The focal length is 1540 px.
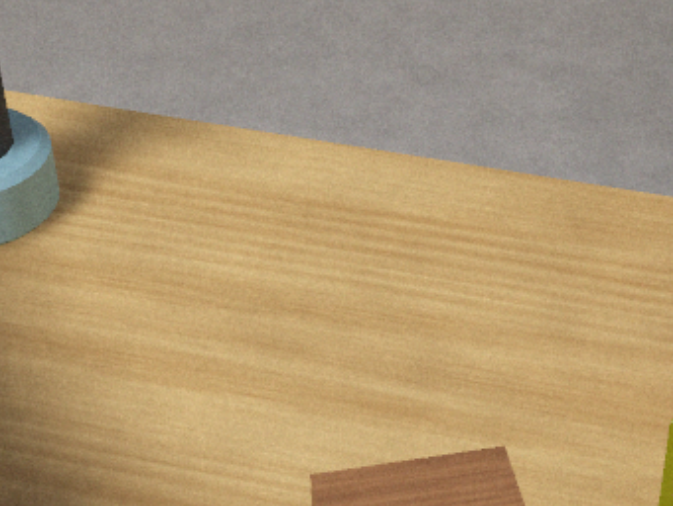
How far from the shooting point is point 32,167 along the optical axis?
710 mm

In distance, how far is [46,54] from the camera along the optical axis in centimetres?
247.3

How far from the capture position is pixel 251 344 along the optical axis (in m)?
0.66

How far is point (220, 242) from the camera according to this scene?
71.6 centimetres
